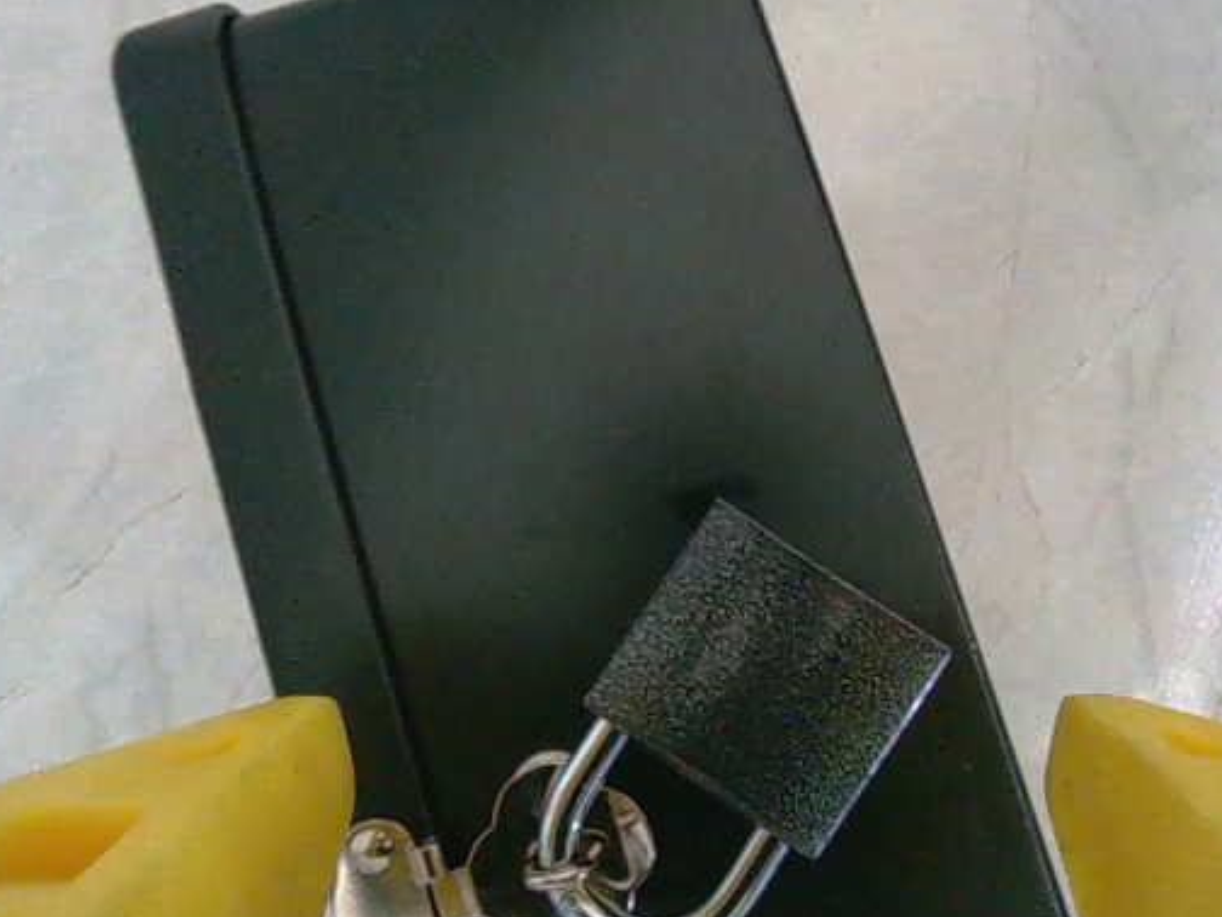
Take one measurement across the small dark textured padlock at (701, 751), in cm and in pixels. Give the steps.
Physical size ≈ 3.0 cm
Opposite edges: (597, 682), (829, 836)
Apparent size = sqrt((829 - 597)^2 + (836 - 682)^2) = 278 px
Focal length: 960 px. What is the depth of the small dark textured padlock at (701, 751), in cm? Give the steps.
Depth = focal length * physical size / apparent size = 960 * 3.0 / 278 = 10.4 cm
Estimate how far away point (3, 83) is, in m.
0.31
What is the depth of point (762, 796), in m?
0.10
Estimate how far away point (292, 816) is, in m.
0.08
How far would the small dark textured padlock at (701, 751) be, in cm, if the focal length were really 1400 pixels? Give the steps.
Depth = focal length * physical size / apparent size = 1400 * 3.0 / 278 = 15.1 cm
